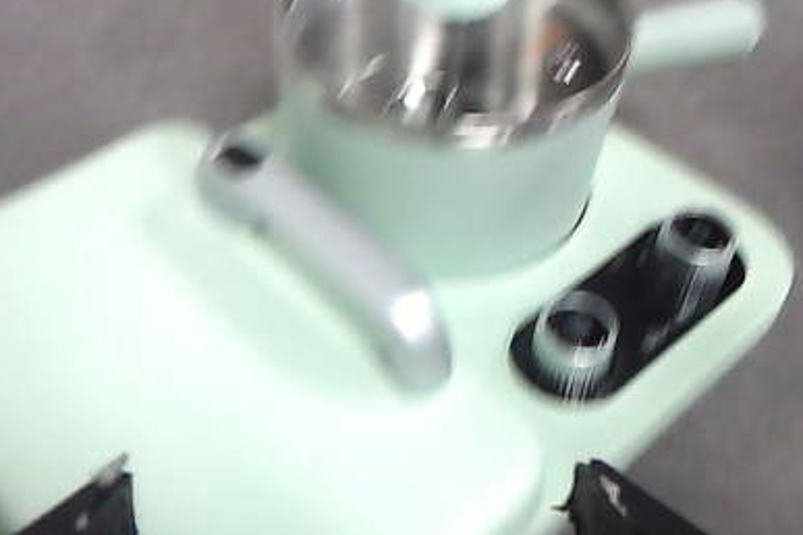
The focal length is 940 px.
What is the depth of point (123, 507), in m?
0.12
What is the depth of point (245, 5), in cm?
68.7
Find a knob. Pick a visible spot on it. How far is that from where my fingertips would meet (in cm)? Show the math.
Where the fingertips would meet: pixel (363, 495), depth ~ 12.3 cm
Knob: pixel (573, 341), depth ~ 38.6 cm
Forward = object depth - fingertip depth = 38.6 - 12.3 = 26.3 cm
Right of the fingertips ~ 8.8 cm
Down from the fingertips ~ 0.0 cm
Total distance = sqrt(forward**2 + right**2 + down**2) = sqrt(26.3**2 + 8.8**2 + 0.0**2) = 27.7 cm
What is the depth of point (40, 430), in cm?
34.6
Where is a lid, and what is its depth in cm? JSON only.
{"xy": [457, 27], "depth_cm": 40.2}
